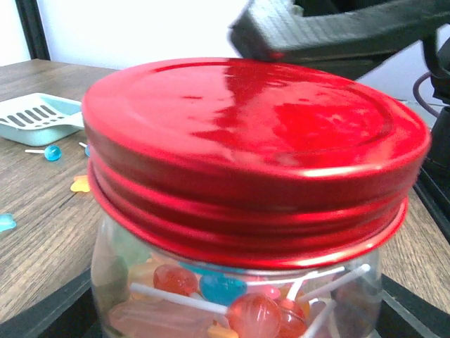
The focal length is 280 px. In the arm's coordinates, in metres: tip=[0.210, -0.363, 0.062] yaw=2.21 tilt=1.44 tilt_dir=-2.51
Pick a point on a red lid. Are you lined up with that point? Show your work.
Red lid: pixel (238, 162)
Going straight down, the gripper lands at: (229, 271)
Offset right in the picture ≈ -0.005 m, after correcting for the viewing angle (in raw pixels, the point is right of the landing spot)
Offset up in the picture ≈ -0.027 m, after correcting for the viewing angle (in raw pixels, the point is above the landing spot)
Picture right, in the arm's axes = (cos(yaw), sin(yaw)) = (cos(2.21), sin(2.21)) = (-0.597, 0.803)
Picture up, in the arm's axes = (-sin(yaw), cos(yaw)) = (-0.803, -0.597)
Move = offset right × picture right + offset up × picture up = -0.005 × (-0.597, 0.803) + (-0.027) × (-0.803, -0.597) = (0.025, 0.012) m
Target = tip + move = (0.210, -0.363) + (0.025, 0.012) = (0.235, -0.351) m
Length of the move = √(0.025² + 0.012²) = 0.028 m
Lined up (within 0.02 m)? 0.028 ≥ 0.02, so no
